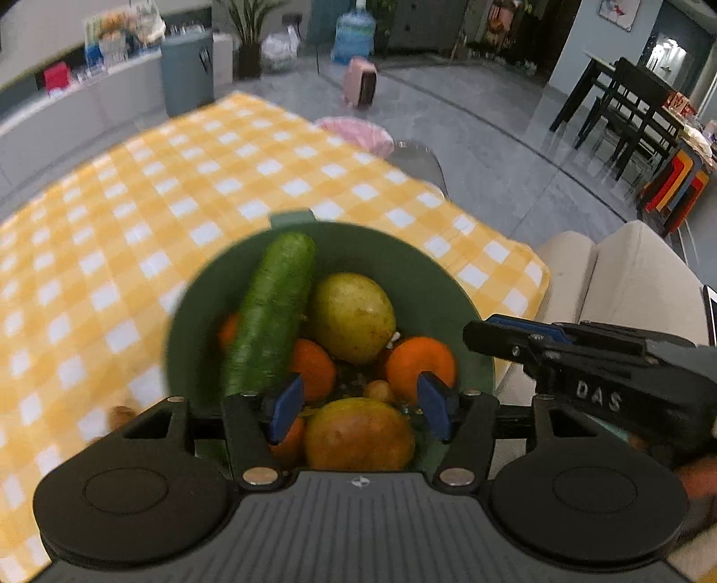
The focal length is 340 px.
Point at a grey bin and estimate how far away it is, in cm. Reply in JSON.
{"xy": [187, 55], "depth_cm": 100.2}
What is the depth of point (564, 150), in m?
1.782
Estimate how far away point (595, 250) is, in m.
0.461
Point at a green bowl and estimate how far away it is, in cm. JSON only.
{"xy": [431, 306], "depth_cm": 24.2}
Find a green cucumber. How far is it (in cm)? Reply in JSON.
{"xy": [257, 363], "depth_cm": 17.1}
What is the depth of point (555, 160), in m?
1.621
